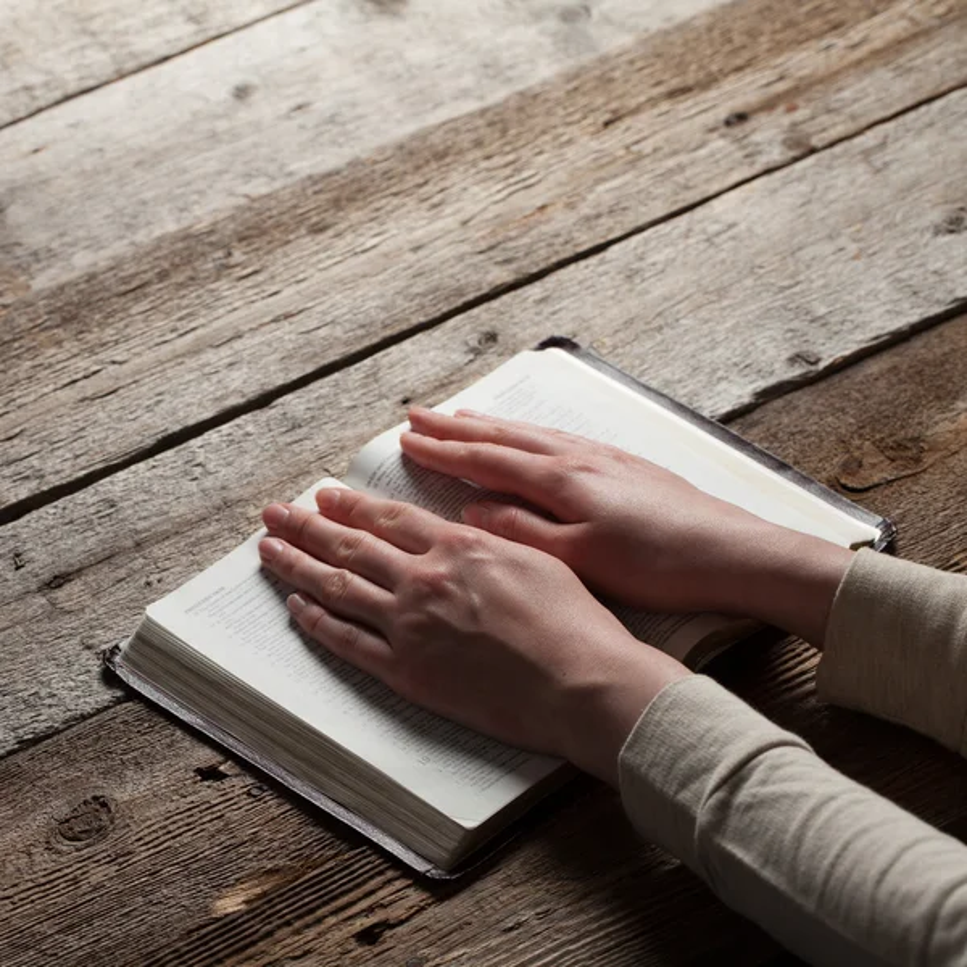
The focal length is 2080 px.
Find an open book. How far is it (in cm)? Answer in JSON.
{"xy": [365, 721], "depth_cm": 88.4}
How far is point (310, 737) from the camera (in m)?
0.883
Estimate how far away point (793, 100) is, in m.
1.196
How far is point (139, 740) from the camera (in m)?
0.911
